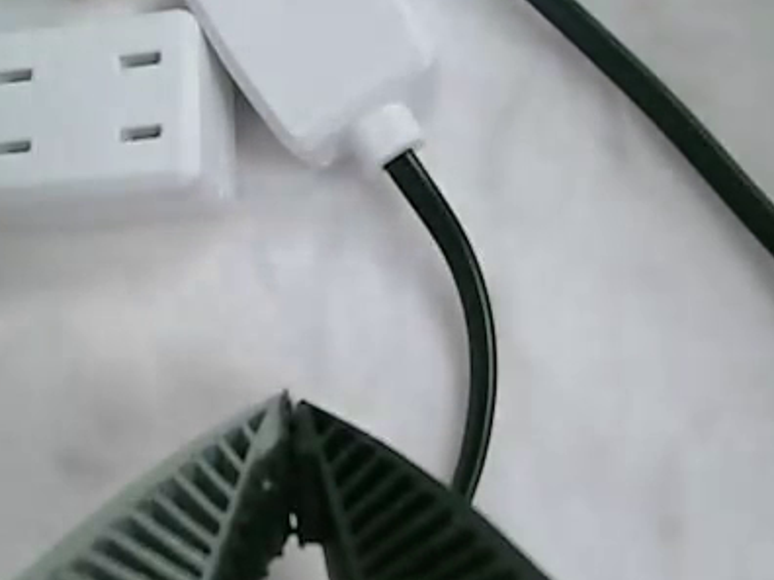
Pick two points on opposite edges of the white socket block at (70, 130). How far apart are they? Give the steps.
Physical size ≈ 3.1 cm
Edge pixels: (53, 29), (86, 222)
Size in pixels = √((86 - 53)² + (222 - 29)²) = 196 px
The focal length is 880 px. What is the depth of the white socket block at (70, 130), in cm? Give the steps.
Distance from the camera = focal length · physical size / size in pixels = 880 · 3.1 / 196 = 13.9 cm
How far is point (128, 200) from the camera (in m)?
0.139
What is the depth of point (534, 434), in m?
0.137
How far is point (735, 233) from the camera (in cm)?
13.7
